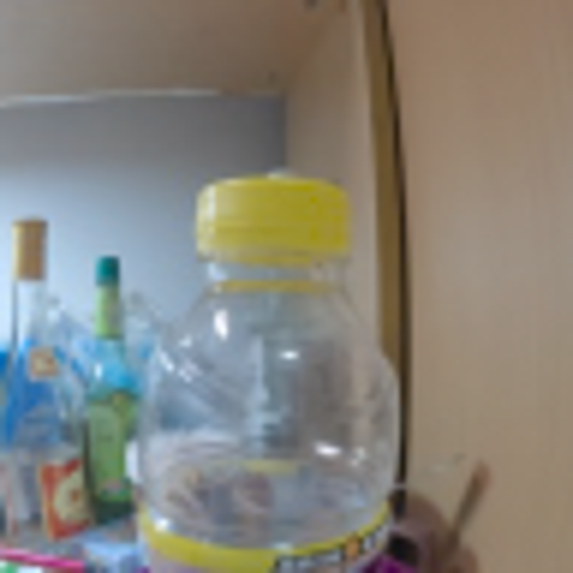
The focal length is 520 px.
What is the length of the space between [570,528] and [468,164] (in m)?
0.21

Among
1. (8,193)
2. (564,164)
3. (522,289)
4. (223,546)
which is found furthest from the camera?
(8,193)

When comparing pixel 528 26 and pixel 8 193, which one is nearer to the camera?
pixel 528 26

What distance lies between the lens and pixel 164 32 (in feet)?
1.46

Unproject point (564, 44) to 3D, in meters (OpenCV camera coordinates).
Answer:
(0.130, -0.119, 0.200)

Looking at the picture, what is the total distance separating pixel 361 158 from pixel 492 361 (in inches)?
7.61

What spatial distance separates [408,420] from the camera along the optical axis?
36.7 cm

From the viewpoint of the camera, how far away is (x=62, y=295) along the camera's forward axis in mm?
682

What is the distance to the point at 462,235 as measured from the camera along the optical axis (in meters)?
0.30

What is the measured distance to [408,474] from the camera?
364mm

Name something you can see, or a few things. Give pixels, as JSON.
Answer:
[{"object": "clear plastic bottle", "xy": [265, 468]}]

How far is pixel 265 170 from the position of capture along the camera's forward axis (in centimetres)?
74.8

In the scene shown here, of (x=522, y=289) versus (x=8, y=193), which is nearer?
(x=522, y=289)

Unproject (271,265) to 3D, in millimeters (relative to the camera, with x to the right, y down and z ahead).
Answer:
(-3, -4, 102)

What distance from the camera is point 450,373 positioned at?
31.8cm

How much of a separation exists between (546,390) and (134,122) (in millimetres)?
657

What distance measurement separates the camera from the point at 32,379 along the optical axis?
0.38m

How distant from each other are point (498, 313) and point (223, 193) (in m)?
0.21
